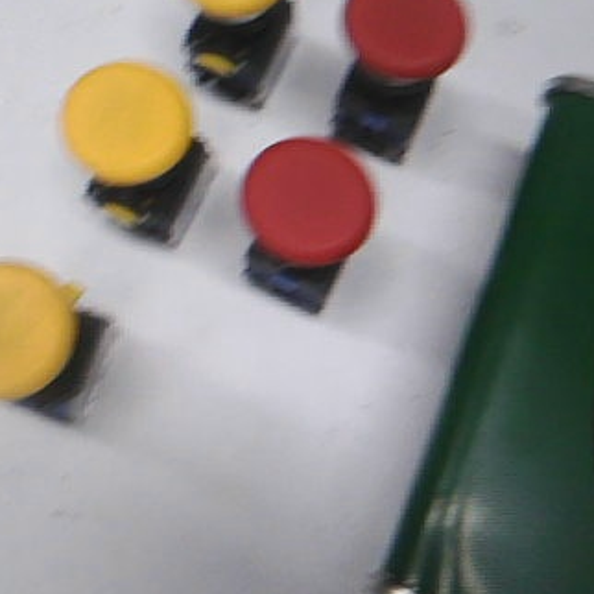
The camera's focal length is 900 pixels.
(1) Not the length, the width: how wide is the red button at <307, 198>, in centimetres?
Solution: Around 3.6 centimetres across.
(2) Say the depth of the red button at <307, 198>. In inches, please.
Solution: About 9.8 inches.
